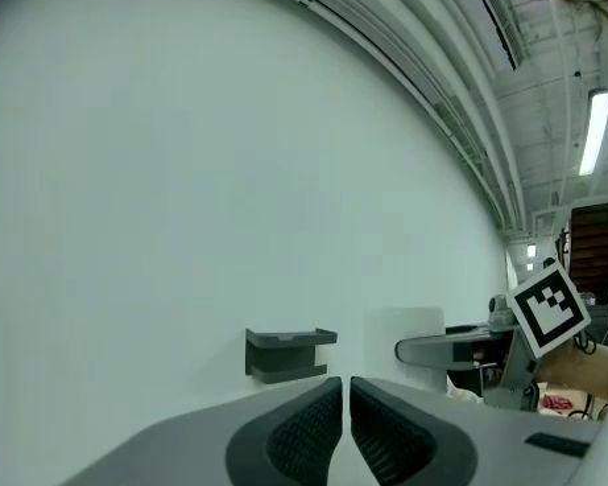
Which of the surface at (x=395, y=107) and the surface at (x=359, y=128) is the camera farther from? Of the surface at (x=395, y=107) and the surface at (x=359, y=128), the camera is farther from the surface at (x=395, y=107).
Report the depth value at the surface at (x=333, y=151). [inches] Seen from the camera, the surface at (x=333, y=151) lies at a depth of 24.9 in.
Distance of the surface at (x=301, y=307) from the lens, in inches? The range from the camera to the surface at (x=301, y=307) is 18.0 in.
Which is the more faraway one, the surface at (x=249, y=377) or the surface at (x=468, y=219)? Of the two, the surface at (x=249, y=377) and the surface at (x=468, y=219), the farther is the surface at (x=468, y=219).
What distance separates the surface at (x=508, y=328) from the camera, in inches? The camera depth at the surface at (x=508, y=328) is 4.4 in.
